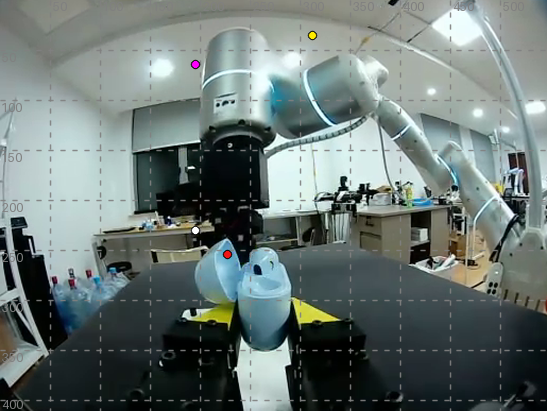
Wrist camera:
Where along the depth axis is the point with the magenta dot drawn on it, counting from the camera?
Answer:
2.01 metres
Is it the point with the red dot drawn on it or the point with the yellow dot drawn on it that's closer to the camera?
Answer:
the point with the red dot drawn on it
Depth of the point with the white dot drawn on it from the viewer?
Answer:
2.18 metres
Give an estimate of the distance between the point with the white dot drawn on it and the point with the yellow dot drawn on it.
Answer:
2.32 metres
